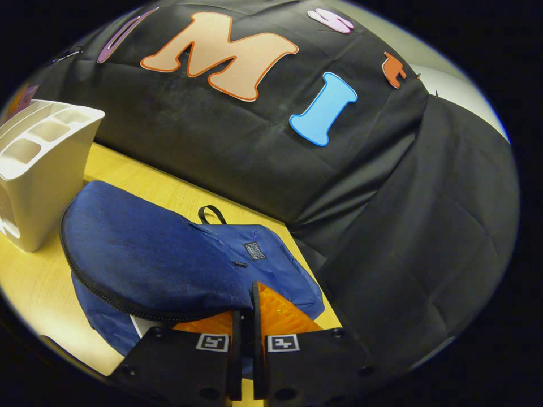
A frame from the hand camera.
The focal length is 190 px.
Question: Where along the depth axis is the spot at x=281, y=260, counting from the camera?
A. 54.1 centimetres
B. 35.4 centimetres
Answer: B

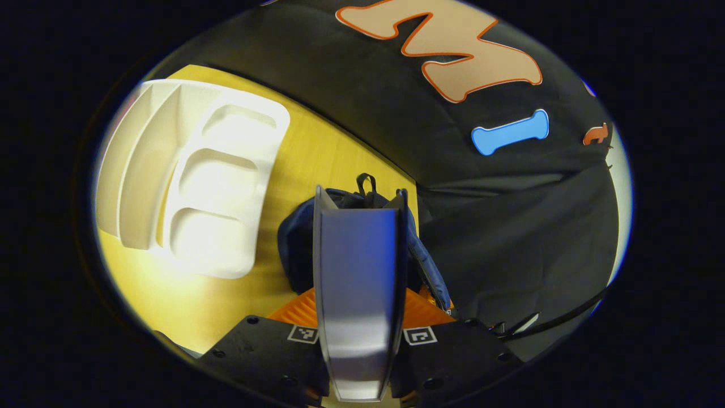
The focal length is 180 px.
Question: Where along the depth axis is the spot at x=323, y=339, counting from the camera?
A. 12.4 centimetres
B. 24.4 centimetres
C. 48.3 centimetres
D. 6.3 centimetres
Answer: D

